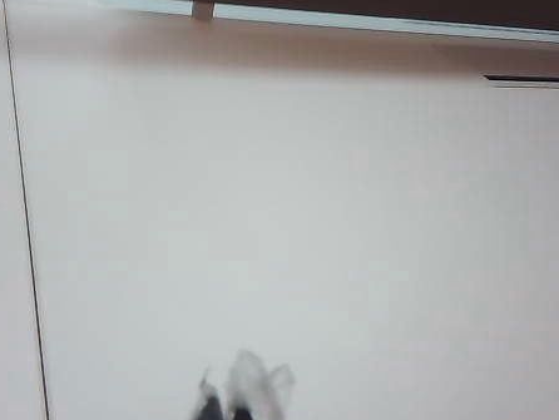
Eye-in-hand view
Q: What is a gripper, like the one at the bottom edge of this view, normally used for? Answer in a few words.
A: Grasping and holding things
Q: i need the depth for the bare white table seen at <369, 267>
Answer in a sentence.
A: Looking through the camera, the bare white table seen at <369, 267> is about 359 mm away.
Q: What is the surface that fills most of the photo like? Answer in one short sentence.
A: It is a plain, smooth white surface with a thin dark line down its left side.
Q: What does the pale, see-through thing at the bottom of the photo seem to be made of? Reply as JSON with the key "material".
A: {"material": "plastic"}
